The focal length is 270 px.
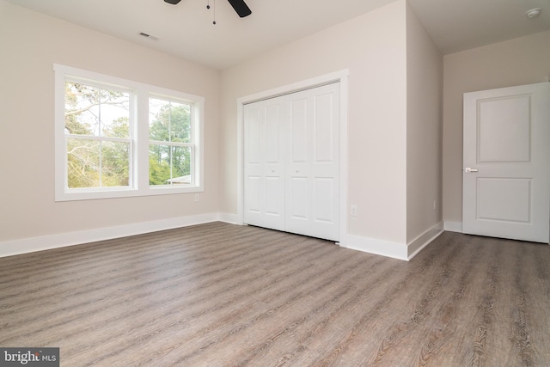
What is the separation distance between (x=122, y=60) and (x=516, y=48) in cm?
557

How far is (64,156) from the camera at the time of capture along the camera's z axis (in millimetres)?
3408

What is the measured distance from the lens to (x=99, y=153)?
3.77 meters

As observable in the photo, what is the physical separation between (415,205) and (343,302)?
184cm

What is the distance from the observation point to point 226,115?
500cm

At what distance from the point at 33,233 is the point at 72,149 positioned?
3.72ft

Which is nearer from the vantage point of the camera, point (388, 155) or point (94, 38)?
point (388, 155)

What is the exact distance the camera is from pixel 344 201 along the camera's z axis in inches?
133

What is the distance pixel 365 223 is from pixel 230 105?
10.5 feet

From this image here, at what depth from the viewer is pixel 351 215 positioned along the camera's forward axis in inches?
131

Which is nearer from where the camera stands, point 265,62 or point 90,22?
point 90,22

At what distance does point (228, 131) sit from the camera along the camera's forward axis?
16.3ft

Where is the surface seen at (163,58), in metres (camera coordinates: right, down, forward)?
(-1.80, -2.03, 4.30)

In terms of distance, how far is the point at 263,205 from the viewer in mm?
4457

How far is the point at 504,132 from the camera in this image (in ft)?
12.2

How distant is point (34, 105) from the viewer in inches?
125

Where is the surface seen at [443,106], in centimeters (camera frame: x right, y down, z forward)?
(270, -124, 428)

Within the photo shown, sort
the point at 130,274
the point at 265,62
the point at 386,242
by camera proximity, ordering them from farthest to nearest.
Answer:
the point at 265,62, the point at 386,242, the point at 130,274

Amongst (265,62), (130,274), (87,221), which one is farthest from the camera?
(265,62)

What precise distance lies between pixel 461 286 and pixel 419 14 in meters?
2.99

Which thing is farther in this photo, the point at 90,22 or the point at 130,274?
the point at 90,22

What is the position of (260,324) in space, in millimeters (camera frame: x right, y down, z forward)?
(-87, 862, 1628)

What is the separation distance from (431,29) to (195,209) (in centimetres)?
448
